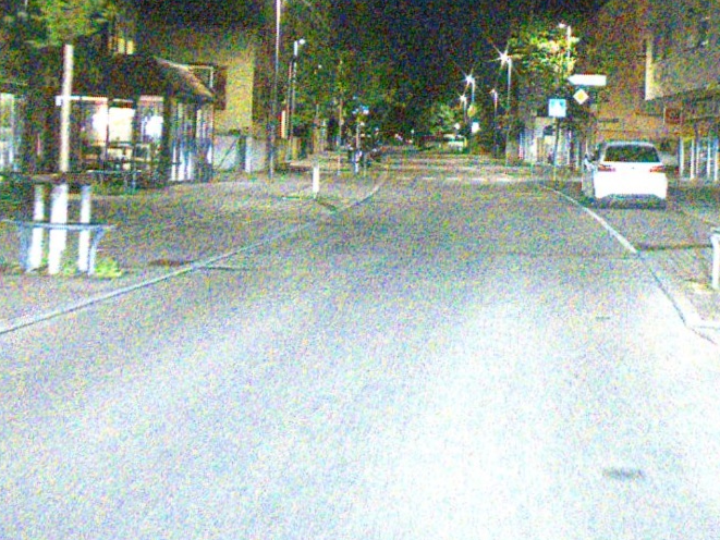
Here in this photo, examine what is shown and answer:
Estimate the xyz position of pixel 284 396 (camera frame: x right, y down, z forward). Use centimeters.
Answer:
(-46, 75, 1108)

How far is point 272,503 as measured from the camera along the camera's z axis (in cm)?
783

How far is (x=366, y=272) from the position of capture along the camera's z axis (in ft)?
69.0

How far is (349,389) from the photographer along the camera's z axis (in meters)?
11.4

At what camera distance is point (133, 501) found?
788cm

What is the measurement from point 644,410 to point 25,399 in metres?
3.73

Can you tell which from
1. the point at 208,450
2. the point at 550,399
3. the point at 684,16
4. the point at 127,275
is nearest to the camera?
the point at 208,450

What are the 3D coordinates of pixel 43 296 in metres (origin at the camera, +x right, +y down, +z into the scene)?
(-2.99, 0.22, 17.07)

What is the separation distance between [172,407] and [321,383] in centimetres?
132

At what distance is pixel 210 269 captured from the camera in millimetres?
21536

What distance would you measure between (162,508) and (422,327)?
753cm

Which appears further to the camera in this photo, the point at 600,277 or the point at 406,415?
the point at 600,277

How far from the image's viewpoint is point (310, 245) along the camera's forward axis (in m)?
26.4

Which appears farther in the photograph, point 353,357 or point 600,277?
point 600,277

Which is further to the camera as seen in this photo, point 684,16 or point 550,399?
point 684,16

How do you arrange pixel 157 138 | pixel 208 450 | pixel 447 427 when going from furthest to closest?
pixel 157 138, pixel 447 427, pixel 208 450

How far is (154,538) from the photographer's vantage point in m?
7.18

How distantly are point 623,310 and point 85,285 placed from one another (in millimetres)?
5570

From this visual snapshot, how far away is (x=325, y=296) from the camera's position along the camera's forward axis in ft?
58.4

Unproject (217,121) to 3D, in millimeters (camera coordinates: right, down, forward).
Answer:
(-4493, -4474, 56004)

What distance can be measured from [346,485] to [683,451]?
189 cm

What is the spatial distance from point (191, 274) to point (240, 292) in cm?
264

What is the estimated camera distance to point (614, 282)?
64.7 feet
